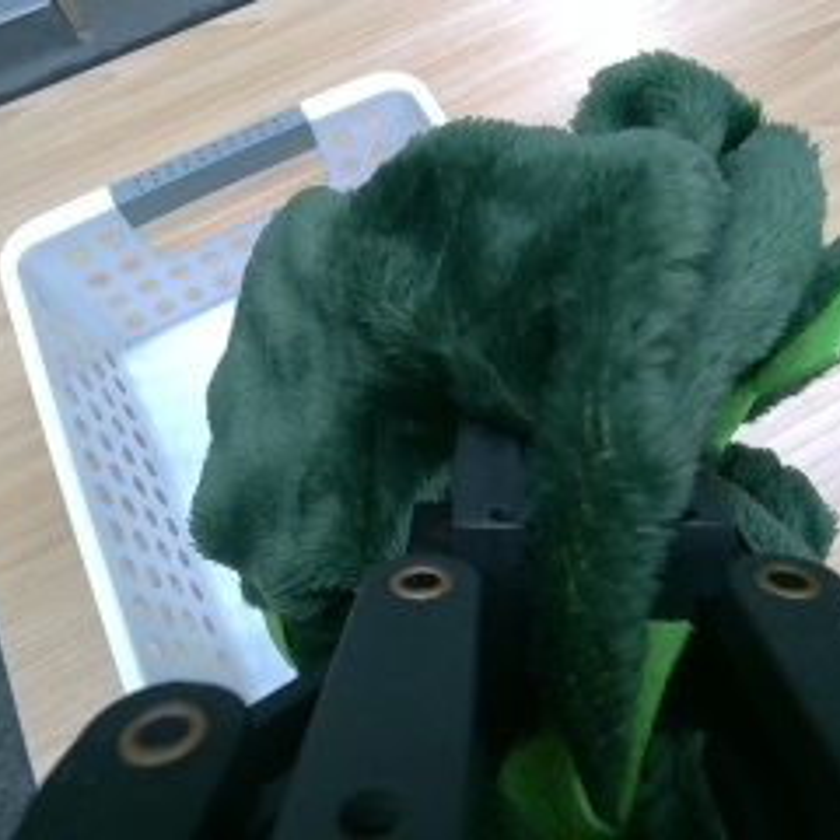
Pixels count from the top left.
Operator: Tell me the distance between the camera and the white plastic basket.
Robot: 333 mm
